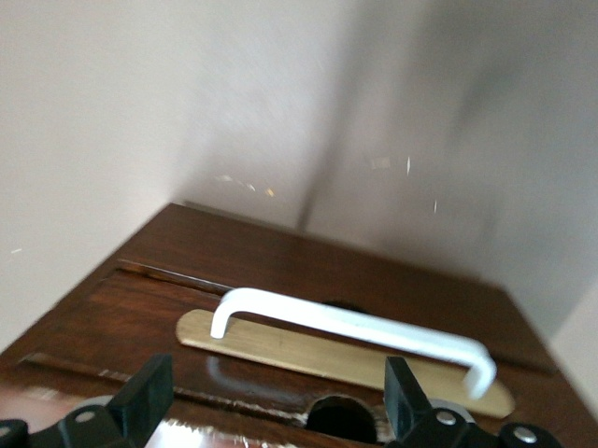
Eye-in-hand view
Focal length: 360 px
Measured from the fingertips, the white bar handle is 90 millimeters away.
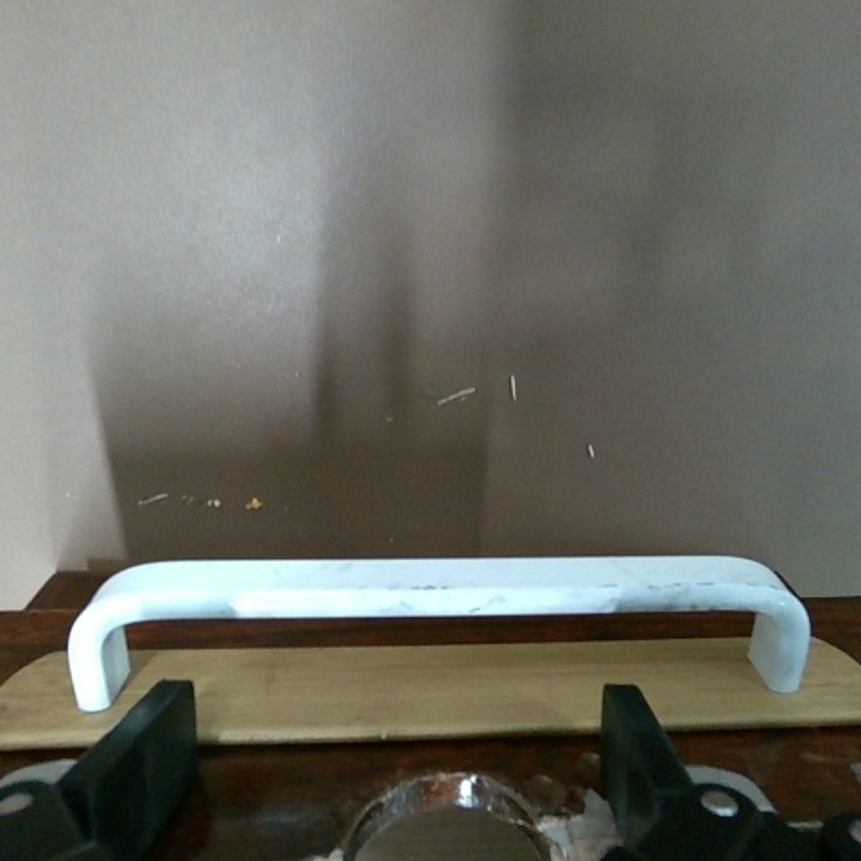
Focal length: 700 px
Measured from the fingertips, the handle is 55 millimeters away.
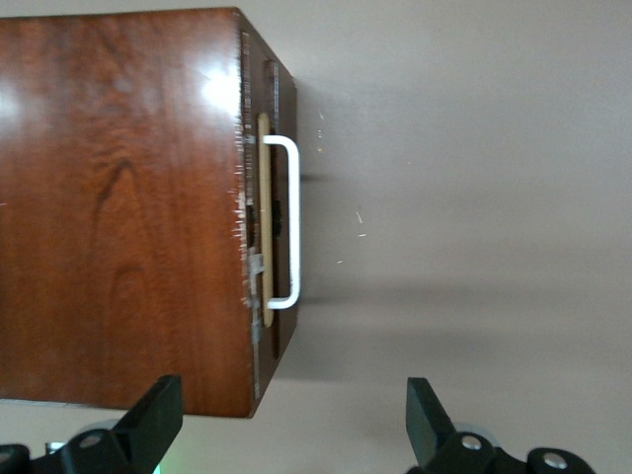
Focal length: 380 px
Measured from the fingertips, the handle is 213 millimeters away.
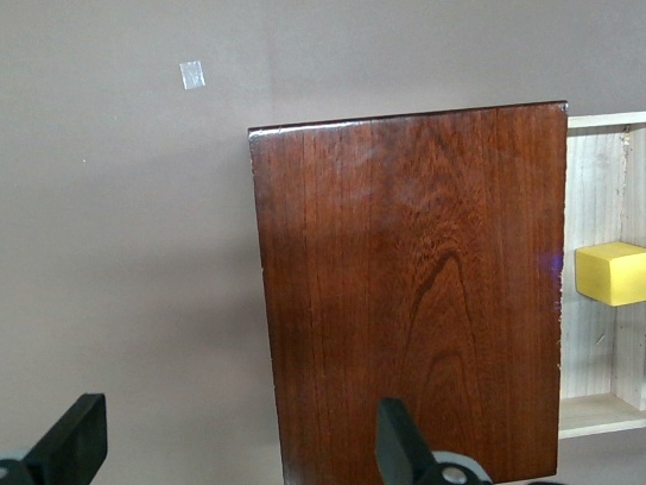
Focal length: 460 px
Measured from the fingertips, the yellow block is 441 millimeters away.
